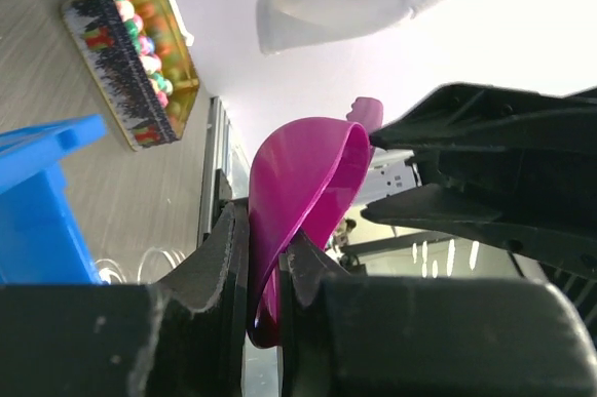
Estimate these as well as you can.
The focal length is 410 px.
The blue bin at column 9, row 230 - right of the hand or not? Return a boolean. False
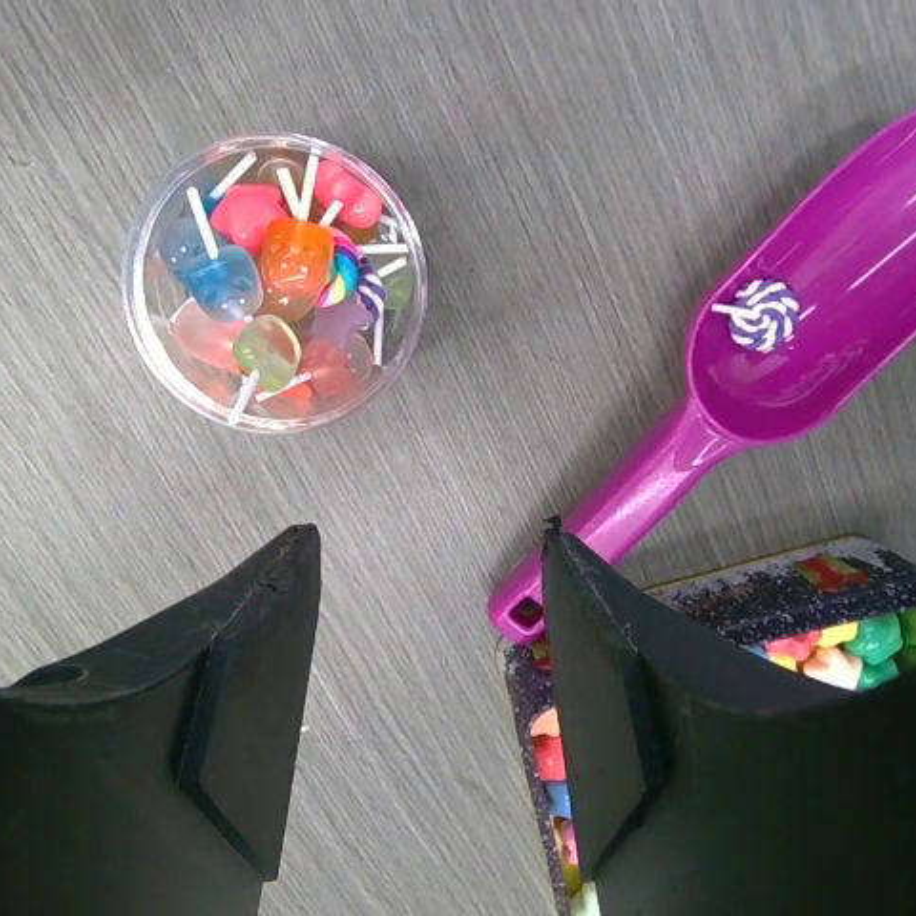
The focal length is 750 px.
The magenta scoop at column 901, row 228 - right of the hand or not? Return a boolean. True
